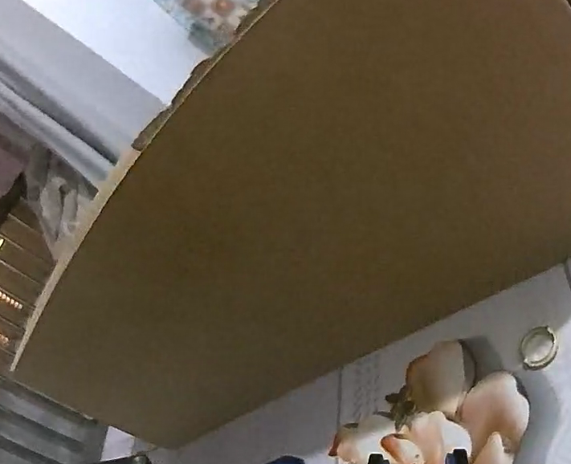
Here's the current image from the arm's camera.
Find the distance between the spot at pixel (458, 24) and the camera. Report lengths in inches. 3.7 in
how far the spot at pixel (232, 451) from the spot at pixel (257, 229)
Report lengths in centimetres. 13.6 cm
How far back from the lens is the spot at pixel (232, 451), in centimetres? 22.6 cm
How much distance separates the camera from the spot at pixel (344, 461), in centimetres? 16.1 cm
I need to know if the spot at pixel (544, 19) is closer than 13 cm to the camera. yes
